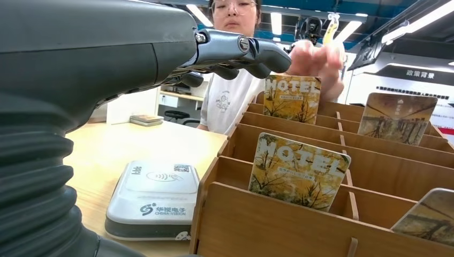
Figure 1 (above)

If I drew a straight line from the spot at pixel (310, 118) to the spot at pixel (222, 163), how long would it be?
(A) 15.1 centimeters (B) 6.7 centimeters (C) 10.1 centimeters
(C) 10.1 centimeters
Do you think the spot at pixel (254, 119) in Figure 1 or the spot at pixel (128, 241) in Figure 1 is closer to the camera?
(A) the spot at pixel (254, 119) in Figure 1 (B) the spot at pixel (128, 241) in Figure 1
(B) the spot at pixel (128, 241) in Figure 1
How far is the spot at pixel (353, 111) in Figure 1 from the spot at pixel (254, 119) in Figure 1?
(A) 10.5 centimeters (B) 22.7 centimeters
(A) 10.5 centimeters
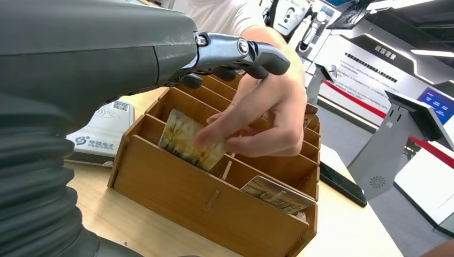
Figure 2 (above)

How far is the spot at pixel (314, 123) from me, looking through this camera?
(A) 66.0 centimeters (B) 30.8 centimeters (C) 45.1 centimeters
(B) 30.8 centimeters
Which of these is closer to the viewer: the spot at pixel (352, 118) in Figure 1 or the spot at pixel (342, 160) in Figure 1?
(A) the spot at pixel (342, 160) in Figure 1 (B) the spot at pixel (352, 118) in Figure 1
(A) the spot at pixel (342, 160) in Figure 1
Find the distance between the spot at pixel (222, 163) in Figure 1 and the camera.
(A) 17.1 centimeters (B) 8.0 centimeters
(A) 17.1 centimeters
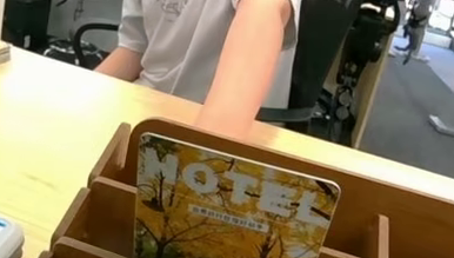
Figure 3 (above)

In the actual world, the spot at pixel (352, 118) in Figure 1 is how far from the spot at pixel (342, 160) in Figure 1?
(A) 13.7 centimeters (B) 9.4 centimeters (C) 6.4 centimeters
(A) 13.7 centimeters
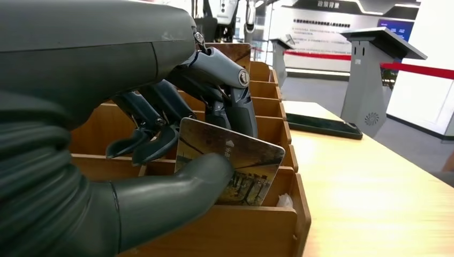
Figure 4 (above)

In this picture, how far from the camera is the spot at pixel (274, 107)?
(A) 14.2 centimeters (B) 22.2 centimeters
(B) 22.2 centimeters
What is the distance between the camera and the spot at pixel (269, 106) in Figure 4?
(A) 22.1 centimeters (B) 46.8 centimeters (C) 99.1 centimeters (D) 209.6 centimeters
(A) 22.1 centimeters
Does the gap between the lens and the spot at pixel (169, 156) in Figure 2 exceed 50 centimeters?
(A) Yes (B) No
(B) No
